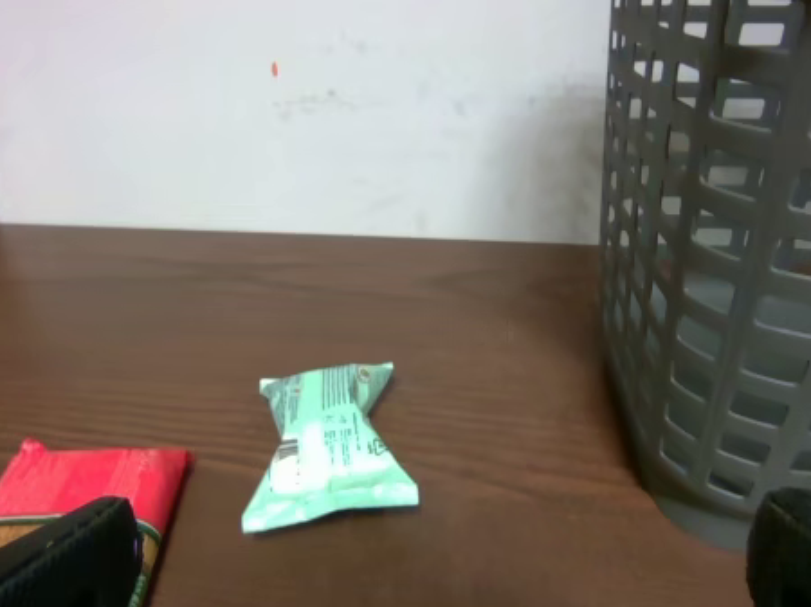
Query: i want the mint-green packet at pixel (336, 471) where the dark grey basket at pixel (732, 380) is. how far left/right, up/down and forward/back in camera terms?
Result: Right by 17 centimeters, then up by 5 centimeters, then back by 6 centimeters
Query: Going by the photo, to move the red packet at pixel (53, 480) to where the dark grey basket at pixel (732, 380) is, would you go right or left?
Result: Right
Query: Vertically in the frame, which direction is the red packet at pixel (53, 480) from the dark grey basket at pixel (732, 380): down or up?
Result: Down
